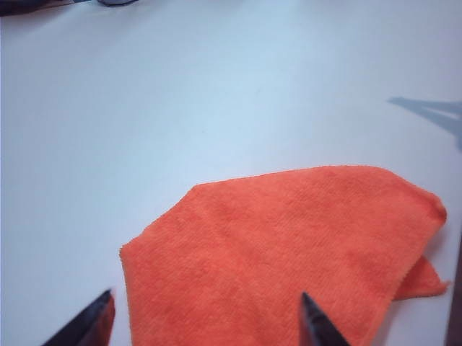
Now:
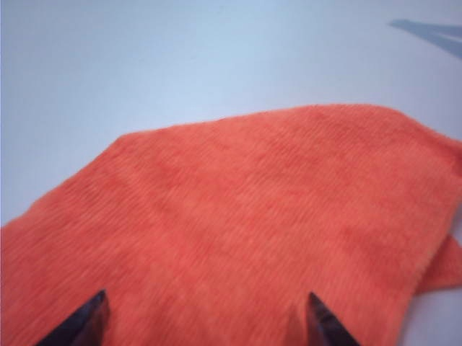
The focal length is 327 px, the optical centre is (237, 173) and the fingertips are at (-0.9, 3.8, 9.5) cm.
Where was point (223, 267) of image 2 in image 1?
[267, 271]
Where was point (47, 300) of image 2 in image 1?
[160, 286]
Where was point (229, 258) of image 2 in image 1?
[271, 266]
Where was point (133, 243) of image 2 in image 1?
[207, 255]
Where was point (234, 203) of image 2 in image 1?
[272, 232]
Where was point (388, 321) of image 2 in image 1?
[376, 311]
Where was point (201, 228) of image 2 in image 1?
[251, 247]
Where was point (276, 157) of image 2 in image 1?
[300, 202]
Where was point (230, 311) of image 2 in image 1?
[272, 297]
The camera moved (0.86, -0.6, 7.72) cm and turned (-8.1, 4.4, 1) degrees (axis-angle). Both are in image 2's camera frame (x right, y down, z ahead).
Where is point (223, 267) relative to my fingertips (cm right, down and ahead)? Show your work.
Match in image 1: (267, 271)
Lens distortion: small
Without the rotation = (267, 271) rotated by (8.1, -4.4, -1) degrees = (242, 222)
Parallax in y = 222 - 267 = -45 px
Pixels from centre = 222 - 173 = 49 px
Depth = (focal length × move down - pixels from centre × move ahead) / parallax = (327 × (-0.6) - 49 × 7.72) / (-45) = (-196.2 - 378.28) / (-45) = -574.48 / (-45) = 12.8 cm
Right of the camera = (x - centre x) × depth / focal length = (223 - 237) × 12.8 / 327 = -0.5 cm
Down from the camera = (y - centre y) × depth / focal length = (267 - 173) × 12.8 / 327 = 3.7 cm
From the fingertips = (right, down, depth) - fingertips = (-0.5, 3.7, 12.8) - (-0.9, 3.8, 9.5) = (0.4, -0.1, 3.3) cm
If I closed now, would that point be between the fingertips? no
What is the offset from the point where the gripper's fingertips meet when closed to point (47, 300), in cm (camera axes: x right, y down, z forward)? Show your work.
Match in image 1: (160, 286)
Lens distortion: small
Without the rotation = (160, 286) rotated by (8.1, -4.4, -1) degrees = (138, 240)
Parallax in x = 138 - 47 = 91 px
Pixels from centre = 138 - 237 = -99 px
Depth = (focal length × move right - pixels from centre × move ahead) / parallax = (327 × 0.86 - (-99) × 7.72) / 91 = (281.22 - (-764.28)) / 91 = 1045.5 / 91 = 11.5 cm
Right of the camera = (x - centre x) × depth / focal length = (47 - 237) × 11.5 / 327 = -6.7 cm
Down from the camera = (y - centre y) × depth / focal length = (300 - 173) × 11.5 / 327 = 4.5 cm
From the fingertips = (right, down, depth) - fingertips = (-6.7, 4.5, 11.5) - (-0.9, 3.8, 9.5) = (-5.8, 0.7, 2.0) cm
If I closed now, would that point be between the fingertips? no
